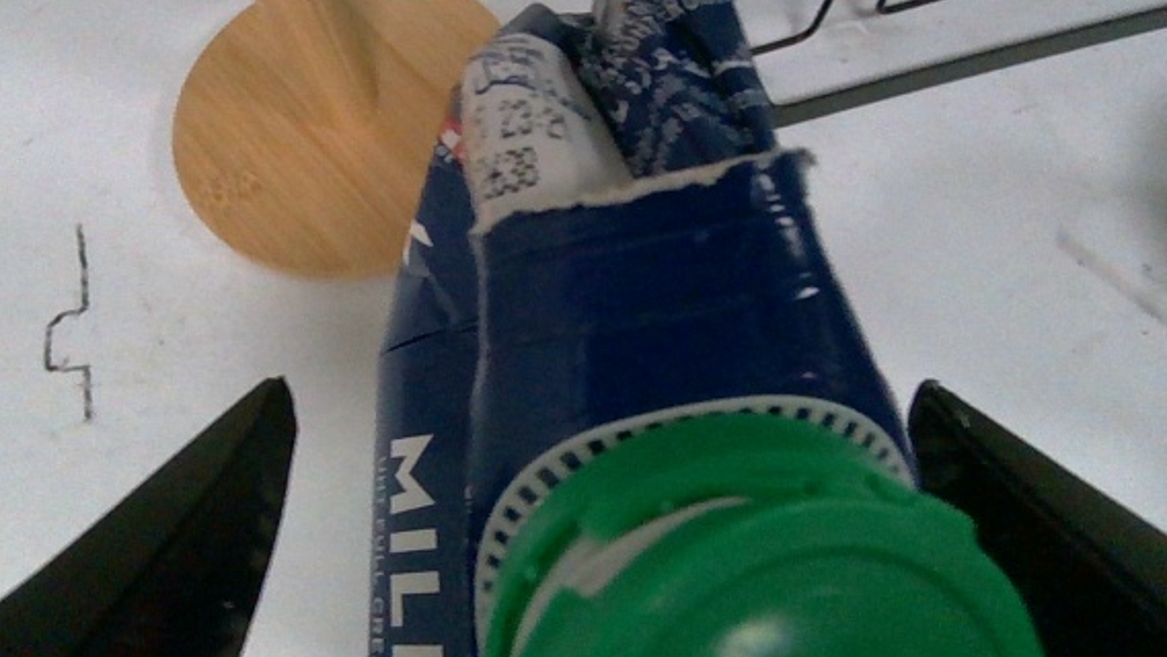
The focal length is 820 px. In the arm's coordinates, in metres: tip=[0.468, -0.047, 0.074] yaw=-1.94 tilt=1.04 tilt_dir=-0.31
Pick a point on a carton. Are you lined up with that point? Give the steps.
Carton: at (635, 302)
Where the gripper would land if it went straight down: (581, 385)
Gap right in the image ~ 0.004 m
Gap up in the image ~ -0.007 m (as if seen from straight overhead; perspective puts the point's pixel above the landing spot)
Image right, in the arm's axes = (cos(yaw), sin(yaw)) = (cos(-1.94), sin(-1.94)) = (-0.361, -0.933)
Image up, in the arm's axes = (-sin(yaw), cos(yaw)) = (0.933, -0.361)
Move = gap right * image right + gap up * image up = 0.004 * (-0.361, -0.933) + (-0.007) * (0.933, -0.361) = (-0.008, -0.001) m
Goal = tip + move = (0.468, -0.047) + (-0.008, -0.001) = (0.460, -0.048) m
Distance to move = sqrt((-0.008)**2 + (-0.001)**2) = 0.008 m
Lined up (within 0.02 m)? 0.008 < 0.02, so yes
